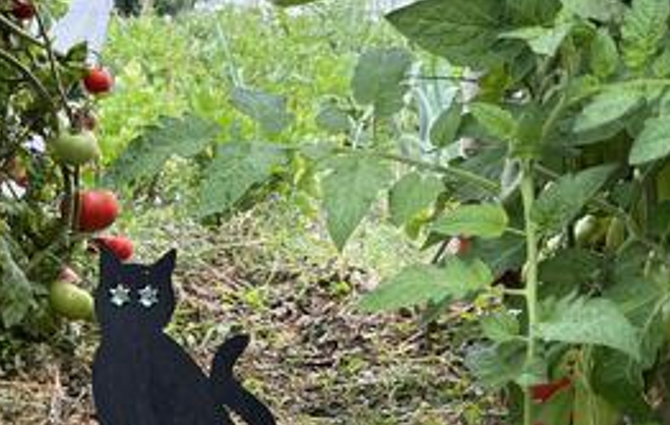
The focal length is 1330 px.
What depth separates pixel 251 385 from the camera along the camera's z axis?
205 cm

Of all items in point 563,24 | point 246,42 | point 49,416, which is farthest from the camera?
point 246,42

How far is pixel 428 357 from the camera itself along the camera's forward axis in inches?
85.8

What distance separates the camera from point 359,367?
2.15 meters

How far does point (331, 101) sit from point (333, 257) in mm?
1774

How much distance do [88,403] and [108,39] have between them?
2732 mm

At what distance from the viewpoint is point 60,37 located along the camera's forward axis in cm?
339

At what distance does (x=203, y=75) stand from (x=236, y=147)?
3.27m

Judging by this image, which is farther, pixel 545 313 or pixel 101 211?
pixel 101 211

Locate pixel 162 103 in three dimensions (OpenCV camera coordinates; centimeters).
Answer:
(-50, -32, 384)

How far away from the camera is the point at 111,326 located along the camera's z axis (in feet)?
5.05

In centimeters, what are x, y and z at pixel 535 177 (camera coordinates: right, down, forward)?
(16, -3, 110)

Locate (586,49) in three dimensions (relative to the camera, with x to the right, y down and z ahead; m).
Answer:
(0.18, -0.12, 0.98)

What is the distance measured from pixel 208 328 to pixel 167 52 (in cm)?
242

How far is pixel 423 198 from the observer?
0.98 metres

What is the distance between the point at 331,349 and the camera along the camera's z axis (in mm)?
2261

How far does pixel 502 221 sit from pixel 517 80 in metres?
0.23

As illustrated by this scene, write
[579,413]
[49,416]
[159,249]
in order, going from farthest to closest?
[159,249], [49,416], [579,413]

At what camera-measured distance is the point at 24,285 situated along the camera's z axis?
1.85 m

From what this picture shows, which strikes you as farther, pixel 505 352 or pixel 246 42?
pixel 246 42

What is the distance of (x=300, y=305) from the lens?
249cm

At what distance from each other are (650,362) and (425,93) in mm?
1880

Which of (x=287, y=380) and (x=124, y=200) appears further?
(x=124, y=200)
